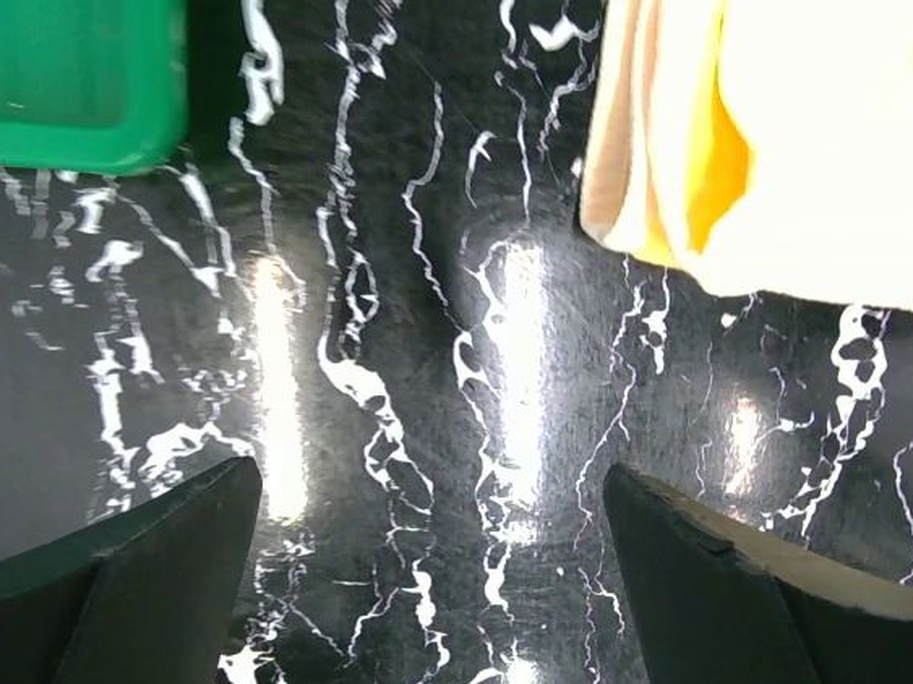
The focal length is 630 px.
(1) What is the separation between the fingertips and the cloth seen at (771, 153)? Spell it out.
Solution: One hundred seventy millimetres.
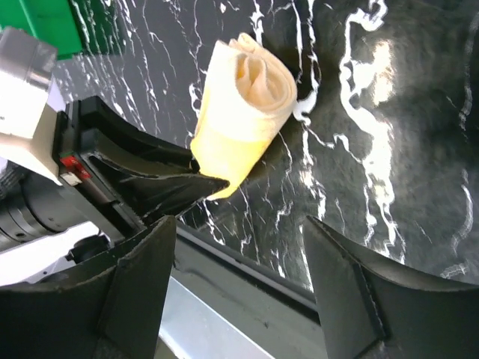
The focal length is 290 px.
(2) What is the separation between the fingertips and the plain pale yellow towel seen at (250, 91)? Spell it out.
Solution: Eighty-six millimetres.
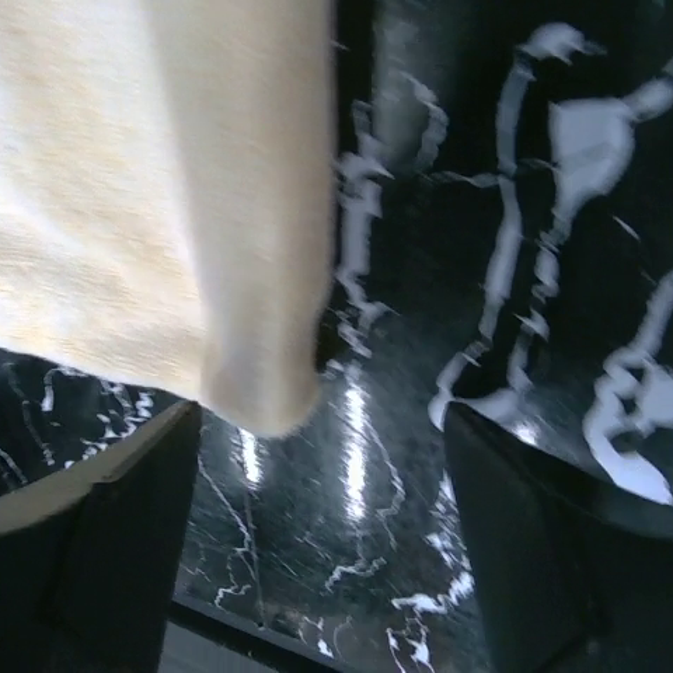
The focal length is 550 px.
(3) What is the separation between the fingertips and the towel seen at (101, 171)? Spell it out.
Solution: Eighty-three millimetres.
